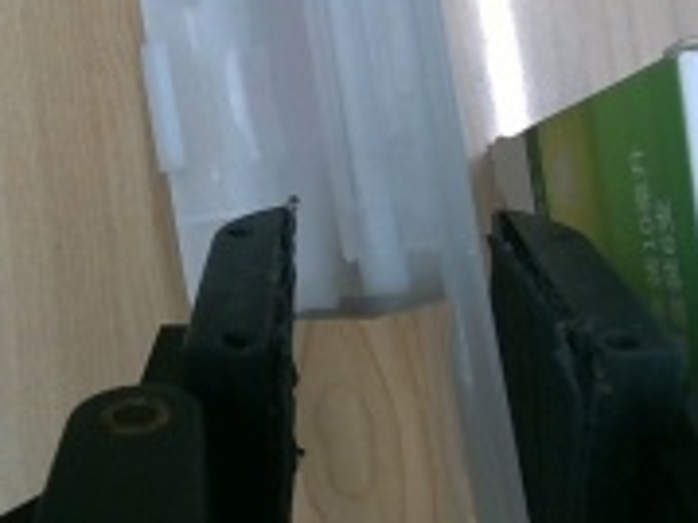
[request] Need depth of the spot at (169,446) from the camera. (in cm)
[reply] 6.6 cm
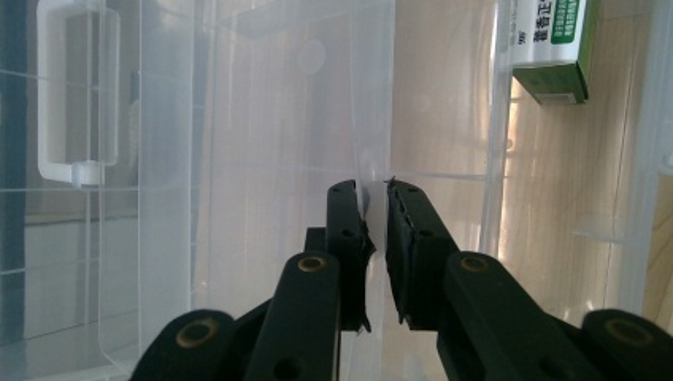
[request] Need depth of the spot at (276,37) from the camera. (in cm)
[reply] 19.6 cm
